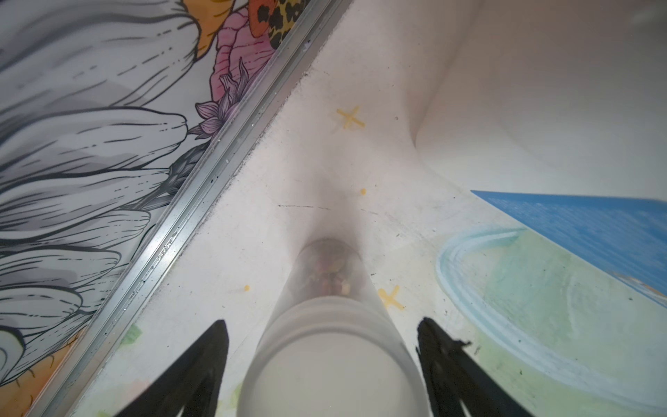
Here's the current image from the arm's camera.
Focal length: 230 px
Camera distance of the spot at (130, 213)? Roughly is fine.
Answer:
About 18 cm.
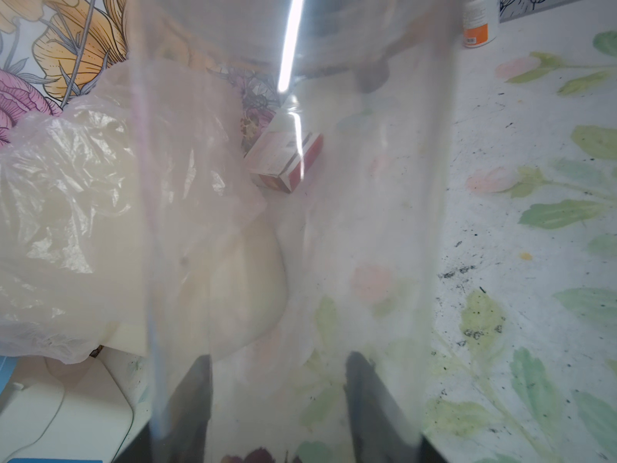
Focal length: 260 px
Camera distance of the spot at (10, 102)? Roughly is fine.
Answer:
About 34 cm.
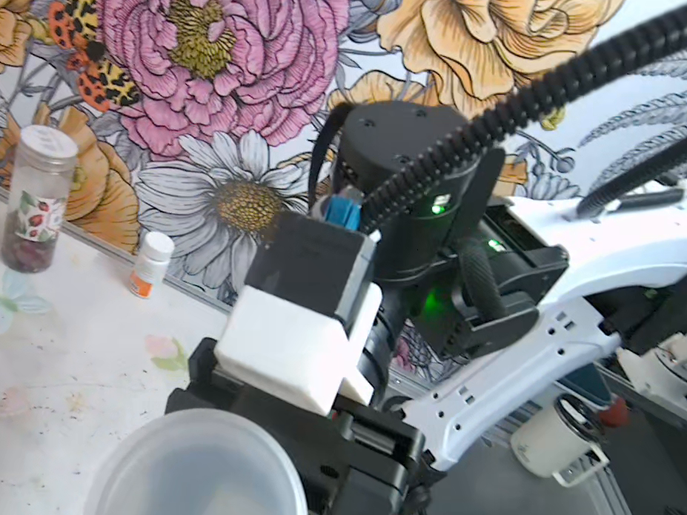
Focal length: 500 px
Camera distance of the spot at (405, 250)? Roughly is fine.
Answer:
About 23 cm.
